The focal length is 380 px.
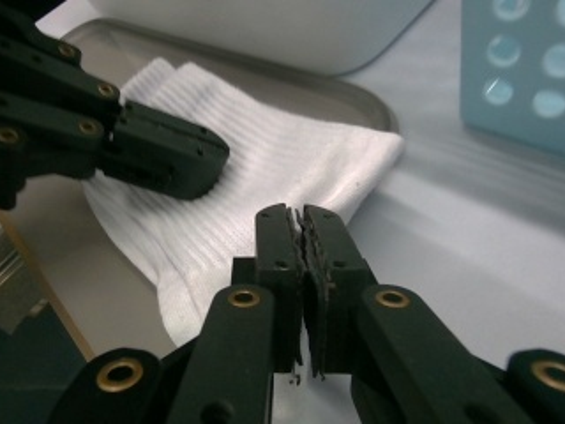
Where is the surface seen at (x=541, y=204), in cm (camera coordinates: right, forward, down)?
(8.2, 12.6, -0.2)

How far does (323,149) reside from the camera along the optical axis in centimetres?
13.0

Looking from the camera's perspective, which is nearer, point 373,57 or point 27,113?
point 27,113

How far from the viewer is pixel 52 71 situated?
0.12 m

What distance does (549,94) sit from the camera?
0.384 feet

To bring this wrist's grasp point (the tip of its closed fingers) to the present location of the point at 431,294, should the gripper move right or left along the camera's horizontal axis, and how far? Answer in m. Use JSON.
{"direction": "right", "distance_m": 0.043}

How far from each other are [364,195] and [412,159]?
0.139 ft

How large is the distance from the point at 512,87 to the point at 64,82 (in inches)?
5.72

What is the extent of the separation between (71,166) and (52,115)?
0.053 ft

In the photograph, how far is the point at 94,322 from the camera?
148 millimetres

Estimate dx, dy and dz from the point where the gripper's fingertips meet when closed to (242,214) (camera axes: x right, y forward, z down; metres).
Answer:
(-0.016, 0.016, -0.008)

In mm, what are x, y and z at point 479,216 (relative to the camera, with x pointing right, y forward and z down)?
(65, 130, 1)

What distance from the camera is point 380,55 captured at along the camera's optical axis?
191 millimetres

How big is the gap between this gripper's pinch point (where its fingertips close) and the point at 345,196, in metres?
0.02

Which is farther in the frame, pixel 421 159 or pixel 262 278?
pixel 421 159

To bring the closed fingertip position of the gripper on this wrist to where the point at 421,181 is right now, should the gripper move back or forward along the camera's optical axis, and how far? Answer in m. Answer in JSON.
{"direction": "forward", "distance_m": 0.031}

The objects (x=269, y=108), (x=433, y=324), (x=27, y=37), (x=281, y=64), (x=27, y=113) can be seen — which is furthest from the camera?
(x=281, y=64)

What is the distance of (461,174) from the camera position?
141 millimetres

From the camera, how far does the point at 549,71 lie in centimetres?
11.2

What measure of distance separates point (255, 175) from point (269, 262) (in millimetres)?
71

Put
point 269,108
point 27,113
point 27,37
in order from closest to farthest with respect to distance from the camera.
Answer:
1. point 27,113
2. point 27,37
3. point 269,108

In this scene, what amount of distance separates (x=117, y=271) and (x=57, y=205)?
6.9 cm

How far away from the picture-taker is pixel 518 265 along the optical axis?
118 mm

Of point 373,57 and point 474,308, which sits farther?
point 373,57

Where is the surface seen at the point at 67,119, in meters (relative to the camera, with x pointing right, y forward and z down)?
(-0.066, 0.113, -0.028)

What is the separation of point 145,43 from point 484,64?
233mm

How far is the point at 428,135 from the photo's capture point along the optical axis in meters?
0.15
